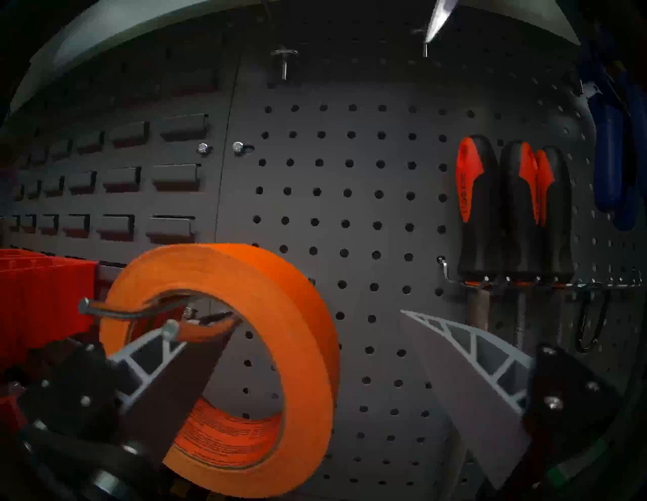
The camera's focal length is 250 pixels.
Quick one: depth of the pegboard at (367, 209)? around 196 mm
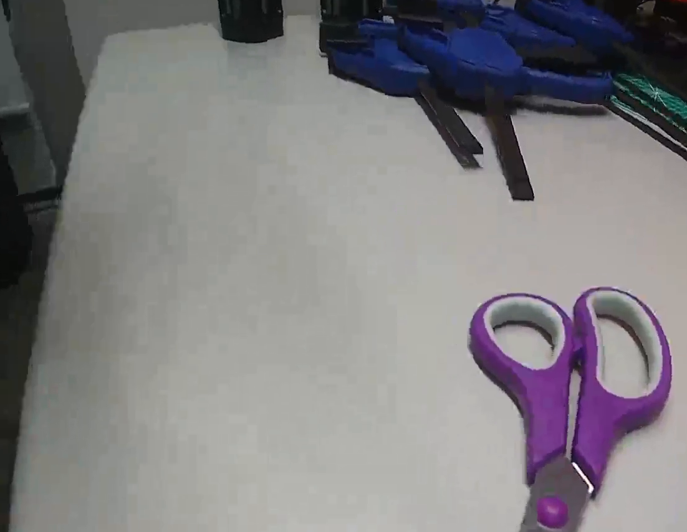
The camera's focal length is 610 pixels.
Quick one: depth of the spot at pixel (570, 450)? around 182 mm
